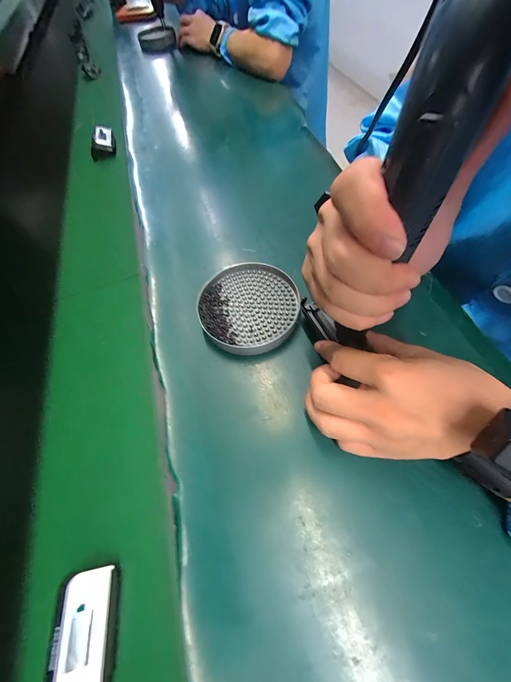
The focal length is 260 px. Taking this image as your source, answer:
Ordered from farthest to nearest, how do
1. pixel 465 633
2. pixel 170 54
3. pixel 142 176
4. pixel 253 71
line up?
1. pixel 170 54
2. pixel 253 71
3. pixel 142 176
4. pixel 465 633

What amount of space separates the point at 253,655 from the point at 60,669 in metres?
0.128

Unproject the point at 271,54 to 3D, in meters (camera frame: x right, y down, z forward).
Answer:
(0.034, -0.610, 0.551)

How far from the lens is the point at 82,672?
173 millimetres

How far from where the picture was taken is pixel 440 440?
177 millimetres

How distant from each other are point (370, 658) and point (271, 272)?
0.332 metres

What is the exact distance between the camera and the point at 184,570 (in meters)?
0.200

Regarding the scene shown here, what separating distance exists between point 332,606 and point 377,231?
0.821ft

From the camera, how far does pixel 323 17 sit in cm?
65.0

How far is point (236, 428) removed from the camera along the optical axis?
0.256m

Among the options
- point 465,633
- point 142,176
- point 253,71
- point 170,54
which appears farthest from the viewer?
point 170,54

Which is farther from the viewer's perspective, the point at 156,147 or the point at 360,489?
the point at 156,147

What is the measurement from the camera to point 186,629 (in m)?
0.182

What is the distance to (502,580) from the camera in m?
0.180

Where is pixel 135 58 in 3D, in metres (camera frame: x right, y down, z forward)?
(-0.330, -0.772, 0.706)

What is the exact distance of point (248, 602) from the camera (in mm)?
187

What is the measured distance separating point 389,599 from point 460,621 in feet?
0.144

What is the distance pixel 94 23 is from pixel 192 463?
1.802 metres

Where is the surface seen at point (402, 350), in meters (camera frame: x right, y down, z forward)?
(0.125, 0.008, 0.221)

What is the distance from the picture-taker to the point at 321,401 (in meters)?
0.204

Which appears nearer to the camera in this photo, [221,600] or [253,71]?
[221,600]

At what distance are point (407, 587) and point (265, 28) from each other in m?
0.882

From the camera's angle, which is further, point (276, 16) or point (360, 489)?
point (276, 16)
